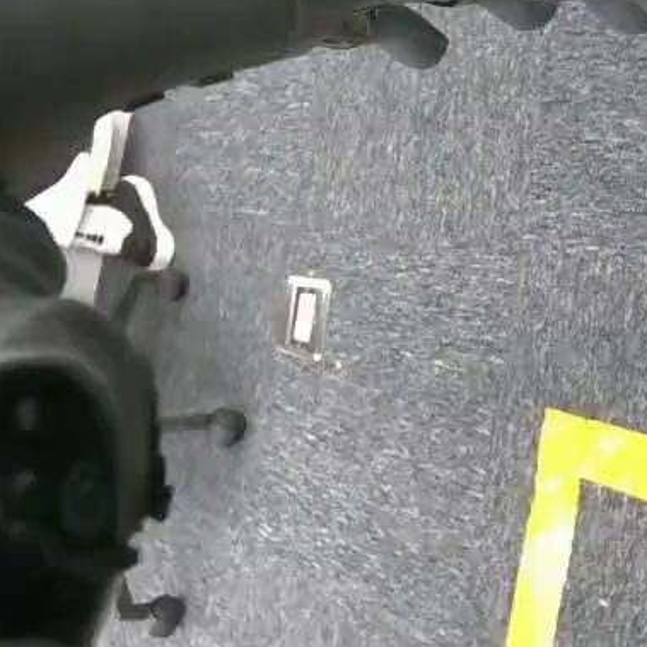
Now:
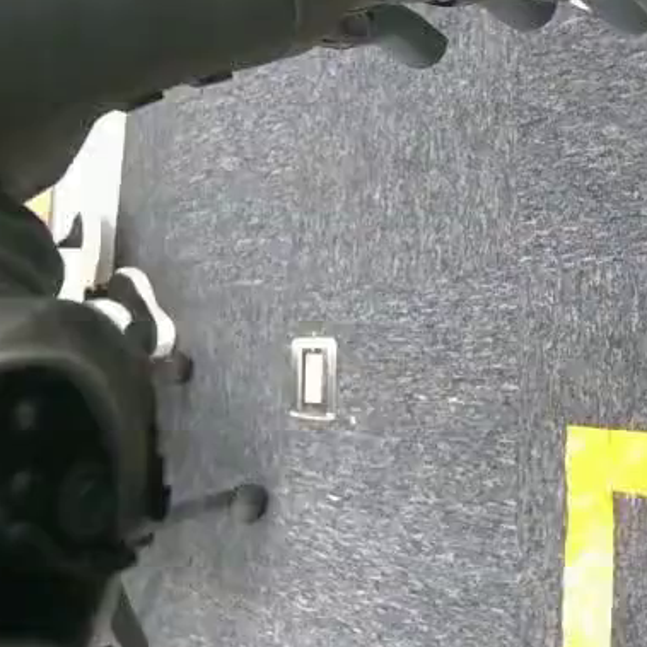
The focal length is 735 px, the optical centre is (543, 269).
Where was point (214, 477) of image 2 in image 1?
[196, 397]
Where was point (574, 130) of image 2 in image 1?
[596, 117]
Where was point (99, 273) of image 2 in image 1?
[105, 179]
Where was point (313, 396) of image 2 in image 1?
[302, 335]
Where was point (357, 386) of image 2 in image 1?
[346, 333]
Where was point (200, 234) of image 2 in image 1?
[210, 155]
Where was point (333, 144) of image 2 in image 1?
[353, 87]
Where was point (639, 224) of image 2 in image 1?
[646, 222]
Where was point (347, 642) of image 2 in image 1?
[305, 575]
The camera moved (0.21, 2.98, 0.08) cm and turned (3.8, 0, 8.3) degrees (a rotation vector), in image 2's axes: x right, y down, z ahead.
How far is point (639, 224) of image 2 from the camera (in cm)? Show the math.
Same point in image 1: (646, 222)
Lens distortion: small
Corrected for the turn = (646, 222) rotated by (-3.8, 0, -8.3) degrees = (641, 256)
Disparity in y = 256 − 224 = 32 px
Pixels from centre = 256 − 269 = -13 px
Depth = (focal length × move down − pixels from centre × move ahead) / disparity = (735 × 2.98 − (-13) × 0.08) / 32 = (2190.3 − (-1.04)) / 32 = 2191.34 / 32 = 68.5 cm
